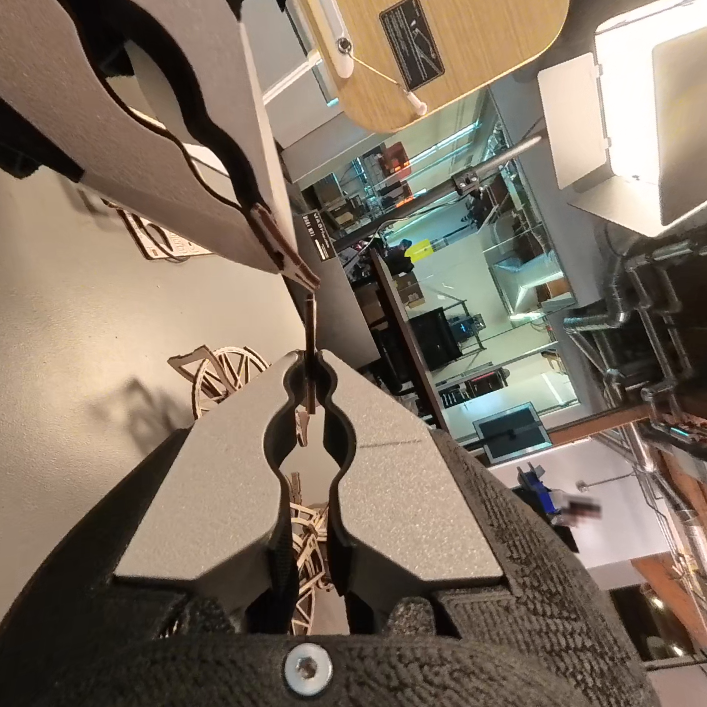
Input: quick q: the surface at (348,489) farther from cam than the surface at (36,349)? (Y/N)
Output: N
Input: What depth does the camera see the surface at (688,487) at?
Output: around 523.7cm
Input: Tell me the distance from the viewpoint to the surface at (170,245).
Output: around 27.4cm
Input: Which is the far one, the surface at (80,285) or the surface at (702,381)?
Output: the surface at (702,381)
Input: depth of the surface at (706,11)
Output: around 45.1cm
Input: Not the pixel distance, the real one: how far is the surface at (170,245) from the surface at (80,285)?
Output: around 10.0cm
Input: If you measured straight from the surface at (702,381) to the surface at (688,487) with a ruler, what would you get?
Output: around 151.8cm
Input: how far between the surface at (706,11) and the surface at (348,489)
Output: around 60.1cm
